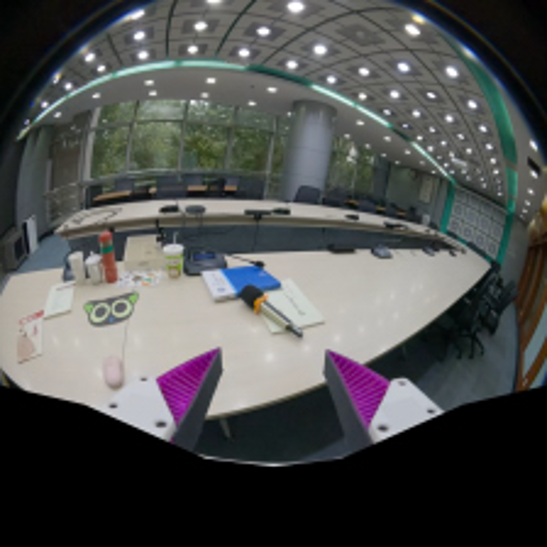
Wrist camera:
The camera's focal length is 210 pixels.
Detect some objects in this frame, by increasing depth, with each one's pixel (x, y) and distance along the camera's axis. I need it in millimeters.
pink computer mouse: [113, 374], 364 mm
green owl eye mask: [101, 313], 559 mm
white bottle: [94, 264], 650 mm
red bottle: [106, 240], 651 mm
black and orange microphone: [252, 296], 727 mm
green and white cup: [172, 252], 788 mm
blue book: [223, 284], 827 mm
white notebook: [289, 299], 833 mm
black office chair: [216, 189], 3036 mm
black office chair: [120, 184], 3262 mm
black office chair: [247, 189], 3352 mm
black office chair: [311, 196], 3754 mm
black office chair: [367, 206], 4032 mm
black office chair: [338, 196], 4418 mm

